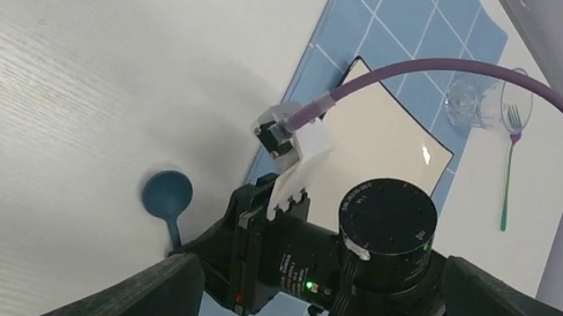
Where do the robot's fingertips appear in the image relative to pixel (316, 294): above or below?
Above
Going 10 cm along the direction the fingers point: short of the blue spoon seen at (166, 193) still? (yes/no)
Yes
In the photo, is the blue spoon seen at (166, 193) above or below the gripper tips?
Above
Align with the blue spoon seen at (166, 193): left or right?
left
